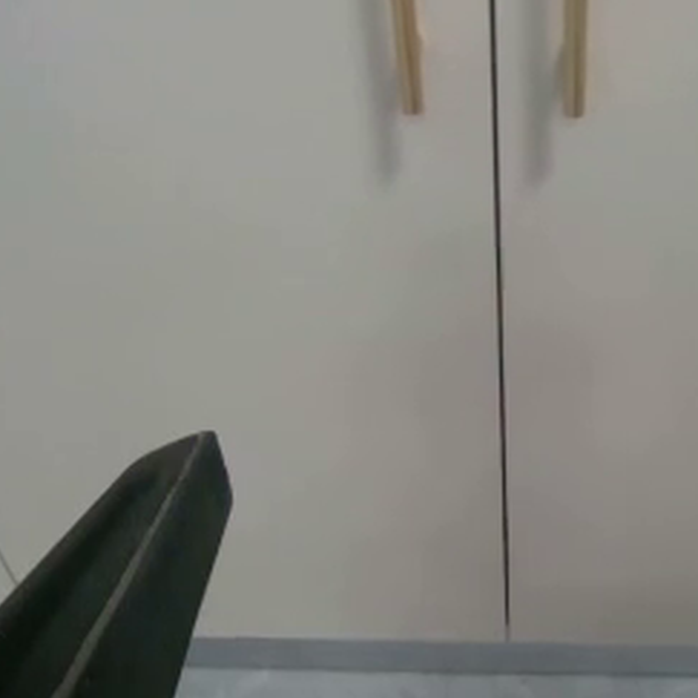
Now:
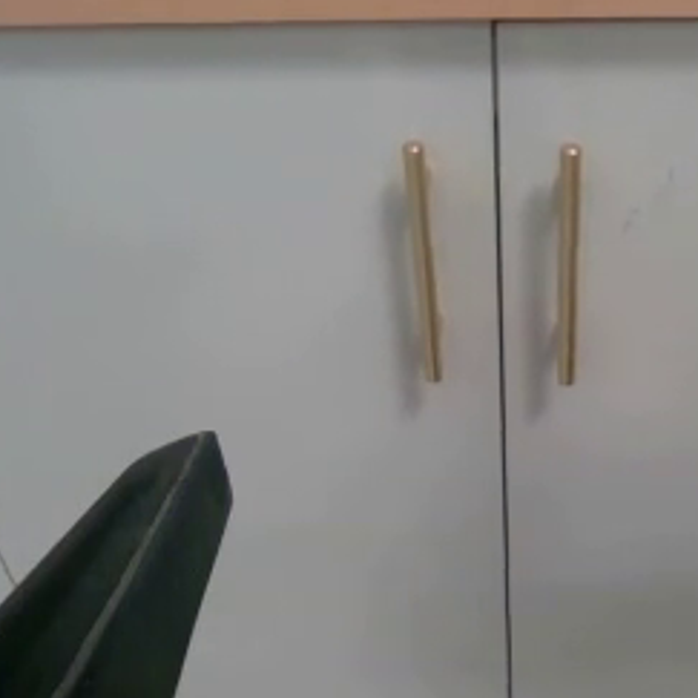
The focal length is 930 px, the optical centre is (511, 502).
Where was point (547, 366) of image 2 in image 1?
[549, 108]
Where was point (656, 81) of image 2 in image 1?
out of view
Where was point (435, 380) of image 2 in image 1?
[414, 113]
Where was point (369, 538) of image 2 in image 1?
[341, 355]
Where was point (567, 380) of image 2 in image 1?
[575, 112]
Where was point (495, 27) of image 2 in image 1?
out of view
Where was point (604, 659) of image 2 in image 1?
[615, 520]
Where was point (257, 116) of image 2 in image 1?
out of view
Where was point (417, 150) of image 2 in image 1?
out of view
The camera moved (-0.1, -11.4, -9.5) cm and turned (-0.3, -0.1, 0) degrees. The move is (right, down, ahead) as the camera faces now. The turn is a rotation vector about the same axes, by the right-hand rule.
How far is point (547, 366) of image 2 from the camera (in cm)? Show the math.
In image 1: (549, 108)
Lens distortion: small
With the camera's turn undone = (549, 108) rotated by (0.3, 0.1, 0) degrees = (551, 102)
Disparity in y = 102 - 366 = -264 px
Pixels from centre = 102 - 502 = -400 px
Depth = (focal length × move down - pixels from centre × move ahead) / disparity = (930 × (-11.4) - (-400) × (-9.5)) / (-264) = (-10602 - 3800) / (-264) = -14402 / (-264) = 54.6 cm
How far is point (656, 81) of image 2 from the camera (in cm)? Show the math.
In image 1: out of view, so can't triangulate
Depth ≈ 42.9 cm
